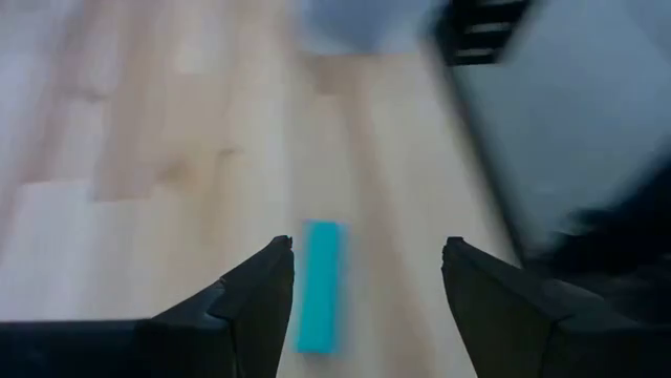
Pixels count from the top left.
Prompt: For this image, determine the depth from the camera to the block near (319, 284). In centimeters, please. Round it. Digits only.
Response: 21

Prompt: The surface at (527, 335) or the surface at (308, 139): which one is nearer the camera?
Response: surface at (527, 335)

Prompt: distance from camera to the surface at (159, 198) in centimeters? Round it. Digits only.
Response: 24

